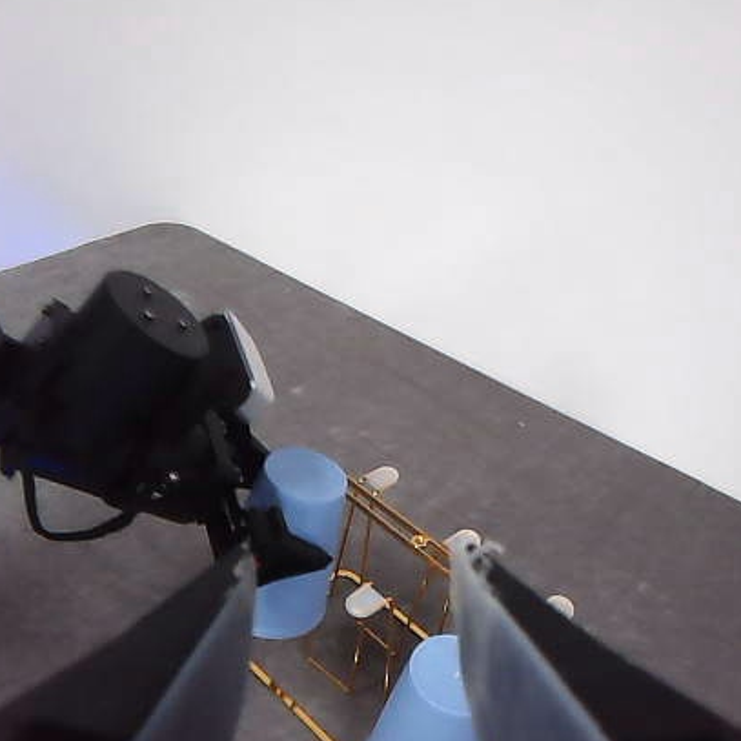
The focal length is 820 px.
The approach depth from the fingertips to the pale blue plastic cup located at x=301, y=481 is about 301 mm.
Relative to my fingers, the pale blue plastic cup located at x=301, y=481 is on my left.
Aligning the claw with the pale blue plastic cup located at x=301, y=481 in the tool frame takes 38 mm left and 129 mm down.
